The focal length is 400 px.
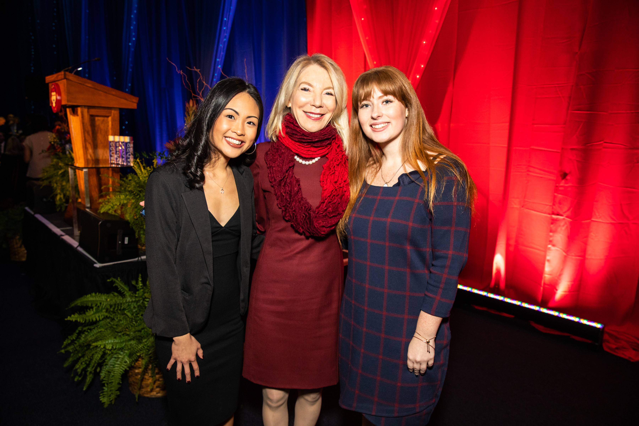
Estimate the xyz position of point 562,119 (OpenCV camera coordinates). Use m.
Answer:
(1.82, -0.70, 2.95)

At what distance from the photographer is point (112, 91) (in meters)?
3.22

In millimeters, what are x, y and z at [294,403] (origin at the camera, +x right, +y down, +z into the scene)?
(-147, 1141, 2365)

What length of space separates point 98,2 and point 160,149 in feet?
8.58

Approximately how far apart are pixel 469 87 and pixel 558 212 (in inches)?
48.8

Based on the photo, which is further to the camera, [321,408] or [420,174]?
[321,408]

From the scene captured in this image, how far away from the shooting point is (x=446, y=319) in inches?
56.9

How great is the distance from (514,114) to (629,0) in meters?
0.96

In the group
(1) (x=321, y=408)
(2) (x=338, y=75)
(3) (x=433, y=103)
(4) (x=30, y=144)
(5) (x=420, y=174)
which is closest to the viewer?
(5) (x=420, y=174)

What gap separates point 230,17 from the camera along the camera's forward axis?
15.8 feet

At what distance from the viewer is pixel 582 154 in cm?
289

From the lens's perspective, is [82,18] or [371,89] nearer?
[371,89]

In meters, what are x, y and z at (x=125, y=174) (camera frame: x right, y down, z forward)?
(-3.21, -0.63, 6.54)

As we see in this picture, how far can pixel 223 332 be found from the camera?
5.25ft

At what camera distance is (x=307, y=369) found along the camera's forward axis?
166 cm

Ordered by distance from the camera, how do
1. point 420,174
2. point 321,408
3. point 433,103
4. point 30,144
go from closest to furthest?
point 420,174, point 321,408, point 433,103, point 30,144

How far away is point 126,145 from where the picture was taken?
305 centimetres

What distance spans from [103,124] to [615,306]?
4267 millimetres

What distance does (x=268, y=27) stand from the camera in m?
4.43

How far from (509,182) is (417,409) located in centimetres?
244

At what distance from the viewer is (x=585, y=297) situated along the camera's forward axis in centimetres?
307

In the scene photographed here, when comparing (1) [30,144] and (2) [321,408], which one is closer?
(2) [321,408]

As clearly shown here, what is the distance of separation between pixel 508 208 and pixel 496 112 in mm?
805
